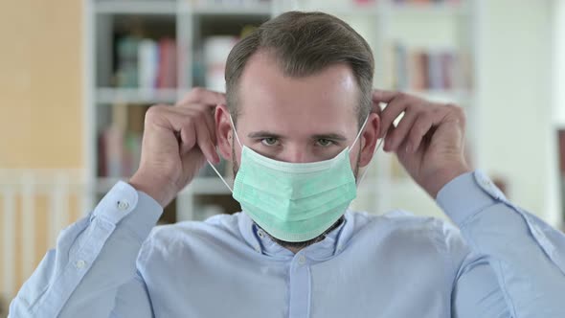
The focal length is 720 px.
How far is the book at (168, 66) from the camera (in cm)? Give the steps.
Edges: (167, 37), (167, 88)
Physical span ≈ 27.3 cm
Apparent span = 88 − 37 = 51 px
Depth = focal length × physical span / apparent span = 720 × 27.3 / 51 = 385.4 cm
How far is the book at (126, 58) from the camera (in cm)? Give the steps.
Edges: (128, 36), (126, 87)
Physical span ≈ 28.1 cm
Apparent span = √((128 − 126)² + (87 − 36)²) = 51 px
Depth = focal length × physical span / apparent span = 720 × 28.1 / 51 = 396.7 cm
